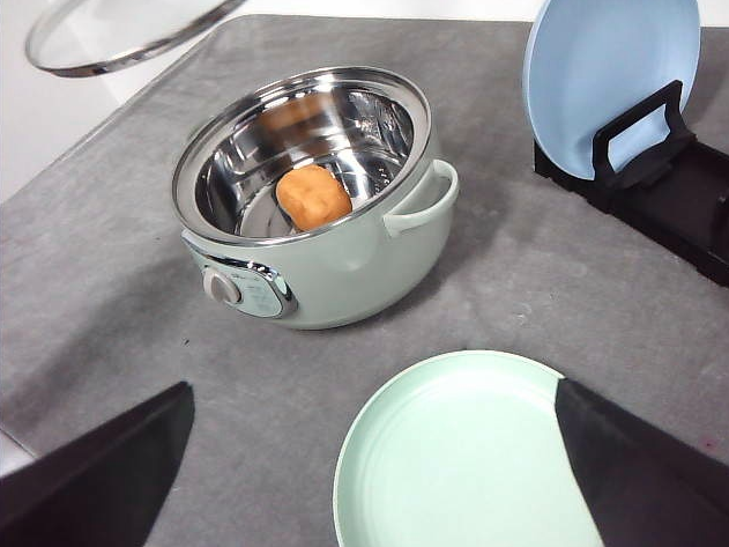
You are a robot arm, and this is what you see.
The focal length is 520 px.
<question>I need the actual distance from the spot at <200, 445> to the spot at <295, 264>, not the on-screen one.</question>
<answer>18.5 cm</answer>
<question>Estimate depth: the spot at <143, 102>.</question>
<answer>90.1 cm</answer>
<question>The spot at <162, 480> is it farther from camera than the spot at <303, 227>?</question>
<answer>no</answer>
